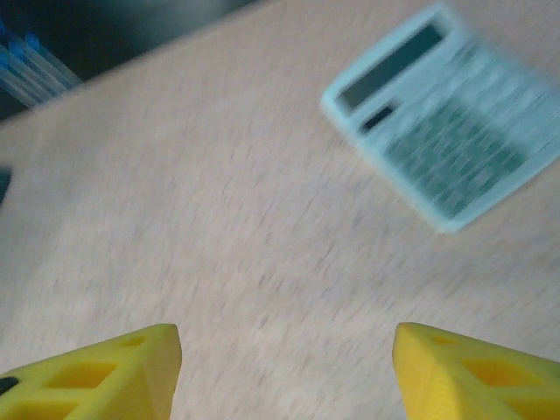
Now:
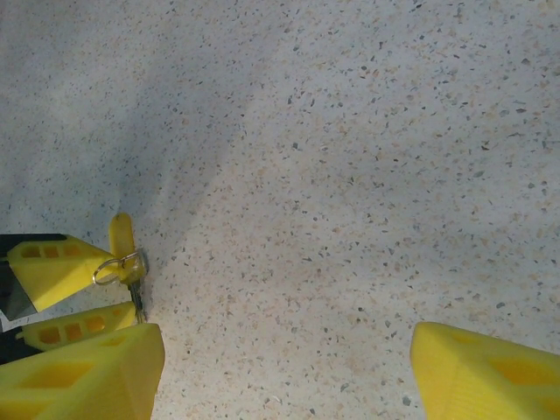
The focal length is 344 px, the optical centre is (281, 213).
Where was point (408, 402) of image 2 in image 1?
out of view
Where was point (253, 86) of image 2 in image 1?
[233, 262]
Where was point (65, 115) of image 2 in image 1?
[68, 258]
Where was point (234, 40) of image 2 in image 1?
[221, 220]
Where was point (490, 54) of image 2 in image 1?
[409, 268]
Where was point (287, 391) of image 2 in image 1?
out of view
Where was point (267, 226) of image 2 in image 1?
[238, 393]
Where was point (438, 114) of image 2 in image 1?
[374, 311]
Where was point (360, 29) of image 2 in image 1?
[317, 230]
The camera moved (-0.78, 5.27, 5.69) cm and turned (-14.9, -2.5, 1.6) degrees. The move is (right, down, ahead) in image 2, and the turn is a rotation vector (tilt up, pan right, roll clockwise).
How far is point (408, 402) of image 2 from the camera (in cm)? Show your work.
In image 1: out of view, so can't triangulate
Estimated depth ≈ 15.2 cm
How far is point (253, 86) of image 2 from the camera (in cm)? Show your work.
In image 1: (233, 262)
Lens distortion: small
Without the rotation = (233, 262) rotated by (14.9, 2.5, -1.6) degrees = (249, 173)
Disparity in y = 173 - 86 = 87 px
Pixels from centre = 173 - 213 = -40 px
Depth = (focal length × move down - pixels from centre × move ahead) / disparity = (344 × 5.27 - (-40) × 5.69) / 87 = (1812.88 - (-227.6)) / 87 = 2040.48 / 87 = 23.5 cm
